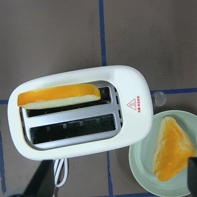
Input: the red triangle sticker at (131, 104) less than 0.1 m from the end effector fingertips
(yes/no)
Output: no
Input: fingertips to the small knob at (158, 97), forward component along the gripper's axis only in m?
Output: 0.198 m
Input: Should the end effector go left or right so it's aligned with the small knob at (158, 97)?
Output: right
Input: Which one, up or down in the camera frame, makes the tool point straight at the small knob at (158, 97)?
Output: up
